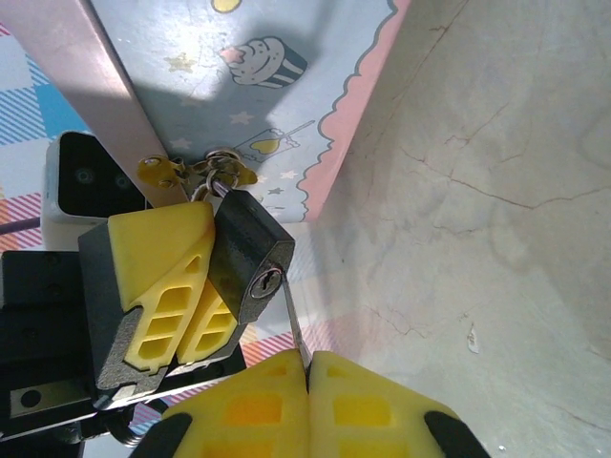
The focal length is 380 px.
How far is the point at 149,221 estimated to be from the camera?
0.123m

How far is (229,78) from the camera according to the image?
0.309 feet

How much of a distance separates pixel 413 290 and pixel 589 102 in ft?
0.334

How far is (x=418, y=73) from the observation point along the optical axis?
0.114 metres

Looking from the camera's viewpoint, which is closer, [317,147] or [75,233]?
[317,147]

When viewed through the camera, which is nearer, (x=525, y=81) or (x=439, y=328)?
(x=525, y=81)

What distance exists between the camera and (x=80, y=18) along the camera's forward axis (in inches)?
2.65

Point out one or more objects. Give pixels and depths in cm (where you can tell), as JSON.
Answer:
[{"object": "thin silvery key", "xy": [297, 329]}, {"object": "keyhole", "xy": [267, 279], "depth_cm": 11.3}, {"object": "pastel blue tin", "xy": [278, 86], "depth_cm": 10.1}, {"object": "small dark padlock", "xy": [240, 248], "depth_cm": 11.1}]

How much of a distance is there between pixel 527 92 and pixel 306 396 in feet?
0.248

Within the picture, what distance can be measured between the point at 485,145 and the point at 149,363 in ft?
0.431

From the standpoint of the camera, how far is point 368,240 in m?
0.195

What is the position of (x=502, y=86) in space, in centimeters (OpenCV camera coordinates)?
(4.5, -3.2, 8.3)

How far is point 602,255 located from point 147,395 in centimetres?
15.8

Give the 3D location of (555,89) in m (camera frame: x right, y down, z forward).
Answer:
(0.049, -0.027, 0.071)

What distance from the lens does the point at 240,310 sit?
114 mm

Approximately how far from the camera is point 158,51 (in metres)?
0.080

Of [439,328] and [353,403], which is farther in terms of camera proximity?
[439,328]

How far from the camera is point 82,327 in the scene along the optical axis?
0.500 feet
